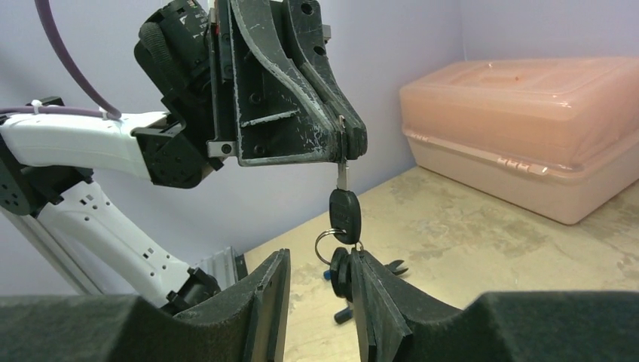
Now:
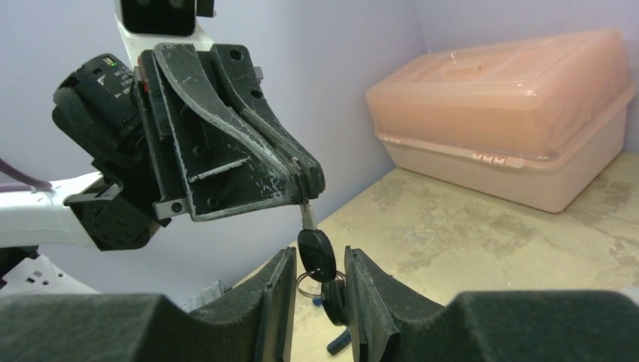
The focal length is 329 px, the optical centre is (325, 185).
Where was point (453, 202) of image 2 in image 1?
[469, 204]
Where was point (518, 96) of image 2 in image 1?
[552, 107]
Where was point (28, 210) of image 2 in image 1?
[102, 133]
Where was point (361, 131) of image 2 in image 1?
[388, 126]
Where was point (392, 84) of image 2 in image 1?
[428, 84]
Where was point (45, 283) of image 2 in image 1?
[94, 207]
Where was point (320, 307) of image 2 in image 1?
[329, 282]
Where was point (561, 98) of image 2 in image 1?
[593, 114]
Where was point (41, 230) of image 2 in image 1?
[105, 155]
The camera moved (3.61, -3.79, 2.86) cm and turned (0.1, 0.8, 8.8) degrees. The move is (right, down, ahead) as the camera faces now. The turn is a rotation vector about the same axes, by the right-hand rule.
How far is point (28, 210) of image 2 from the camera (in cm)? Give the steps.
Same point in image 1: (102, 133)
Lens distortion: small
With the camera's turn undone = (102, 133) rotated by (-0.1, -0.8, -8.8) degrees = (90, 168)
Disparity in x = 90 - 28 = 62 px
Pixels from centre = 90 - 325 = -235 px
Depth = (focal length × move right - pixels from centre × move ahead) / disparity = (329 × 3.61 - (-235) × 2.86) / 62 = (1187.69 - (-672.1)) / 62 = 1859.79 / 62 = 30.0 cm
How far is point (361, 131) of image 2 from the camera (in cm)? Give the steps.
Same point in image 1: (388, 126)
Lens distortion: small
With the camera's turn undone = (388, 126) rotated by (-0.1, -0.8, -8.8) degrees = (374, 118)
Disparity in x = 374 - 361 = 13 px
Pixels from centre = 374 - 325 = 49 px
Depth = (focal length × move right - pixels from centre × move ahead) / disparity = (329 × 3.61 - 49 × 2.86) / 13 = (1187.69 - 140.14) / 13 = 1047.55 / 13 = 80.6 cm
